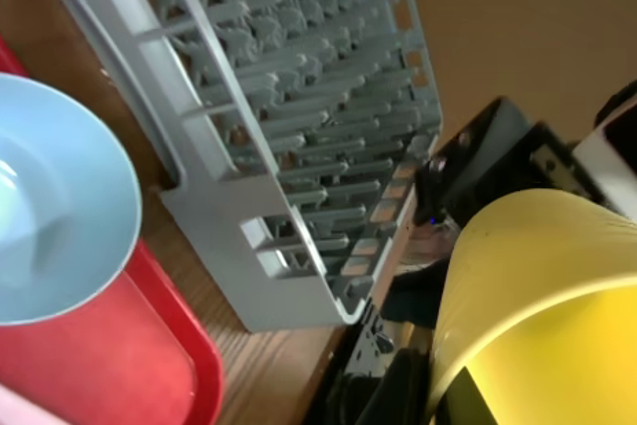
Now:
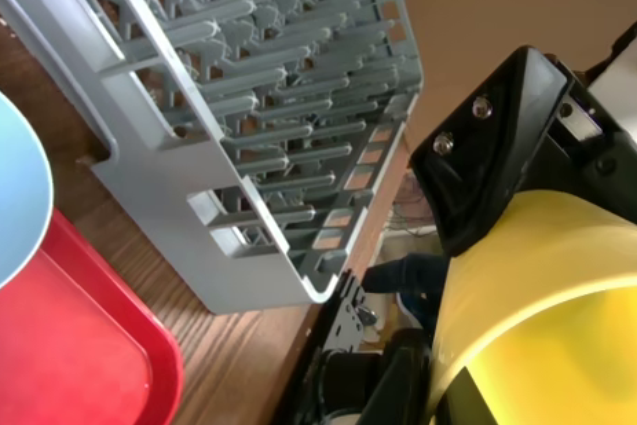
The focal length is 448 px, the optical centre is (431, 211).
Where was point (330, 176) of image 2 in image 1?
[361, 209]
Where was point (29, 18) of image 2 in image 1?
[132, 72]
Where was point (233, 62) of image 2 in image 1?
[278, 105]
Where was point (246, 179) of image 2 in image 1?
[294, 208]
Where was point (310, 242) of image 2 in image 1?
[339, 269]
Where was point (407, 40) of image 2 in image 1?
[429, 86]
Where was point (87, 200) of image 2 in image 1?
[153, 222]
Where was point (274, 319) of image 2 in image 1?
[301, 341]
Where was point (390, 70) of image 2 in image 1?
[412, 113]
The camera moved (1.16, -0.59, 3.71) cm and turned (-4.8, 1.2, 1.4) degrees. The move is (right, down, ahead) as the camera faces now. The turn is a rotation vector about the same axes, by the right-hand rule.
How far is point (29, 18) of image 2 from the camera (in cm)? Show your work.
Same point in image 1: (132, 72)
Lens distortion: small
Without the rotation = (132, 72) rotated by (4.8, -1.2, -1.4) degrees = (105, 35)
Parallax in x = 105 − 29 = 76 px
Pixels from centre = 105 − 431 = -326 px
Depth = (focal length × move right − pixels from centre × move ahead) ÷ parallax = (448 × 1.16 − (-326) × 3.71) ÷ 76 = (519.68 − (-1209.46)) ÷ 76 = 1729.14 ÷ 76 = 22.8 cm
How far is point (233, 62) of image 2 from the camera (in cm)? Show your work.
Same point in image 1: (278, 105)
Lens distortion: small
Without the rotation = (278, 105) rotated by (4.8, -1.2, -1.4) degrees = (261, 68)
Parallax in x = 261 − 233 = 28 px
Pixels from centre = 261 − 431 = -170 px
Depth = (focal length × move right − pixels from centre × move ahead) ÷ parallax = (448 × 1.16 − (-170) × 3.71) ÷ 28 = (519.68 − (-630.7)) ÷ 28 = 1150.38 ÷ 28 = 41.1 cm
